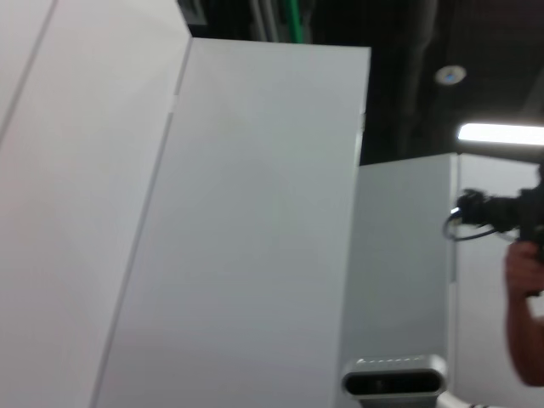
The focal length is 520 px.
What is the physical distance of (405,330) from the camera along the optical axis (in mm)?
1372

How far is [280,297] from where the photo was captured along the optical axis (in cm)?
87.5

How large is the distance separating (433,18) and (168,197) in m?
2.601

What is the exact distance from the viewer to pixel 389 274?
1.470 meters

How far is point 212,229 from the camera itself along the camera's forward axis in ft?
3.047

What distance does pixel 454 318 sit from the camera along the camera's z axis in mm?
1330

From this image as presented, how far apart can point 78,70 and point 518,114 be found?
3.875 m

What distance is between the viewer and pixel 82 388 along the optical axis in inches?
31.69

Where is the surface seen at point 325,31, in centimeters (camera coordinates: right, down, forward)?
(33.1, -98.4, 292.8)

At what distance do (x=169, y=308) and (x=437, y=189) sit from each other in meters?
0.950

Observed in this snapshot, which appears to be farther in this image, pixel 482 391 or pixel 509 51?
pixel 509 51

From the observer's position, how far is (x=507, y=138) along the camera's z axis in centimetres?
402.1

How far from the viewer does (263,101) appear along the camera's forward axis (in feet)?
3.327

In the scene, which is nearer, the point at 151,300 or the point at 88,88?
the point at 88,88

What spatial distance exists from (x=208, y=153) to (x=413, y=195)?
798mm

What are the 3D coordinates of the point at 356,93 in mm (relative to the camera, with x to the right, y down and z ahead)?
(174, -220, 1004)

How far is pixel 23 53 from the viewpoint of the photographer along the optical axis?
625 millimetres

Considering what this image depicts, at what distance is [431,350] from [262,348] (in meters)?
0.643

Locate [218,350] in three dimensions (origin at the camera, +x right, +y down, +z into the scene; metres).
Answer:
(-0.078, 0.237, 0.853)

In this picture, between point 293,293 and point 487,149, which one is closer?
point 293,293

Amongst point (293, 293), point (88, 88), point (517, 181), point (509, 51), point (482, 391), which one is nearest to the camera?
point (88, 88)

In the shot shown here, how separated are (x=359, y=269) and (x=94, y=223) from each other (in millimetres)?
918

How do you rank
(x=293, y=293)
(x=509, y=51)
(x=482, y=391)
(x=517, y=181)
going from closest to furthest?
(x=293, y=293), (x=482, y=391), (x=517, y=181), (x=509, y=51)
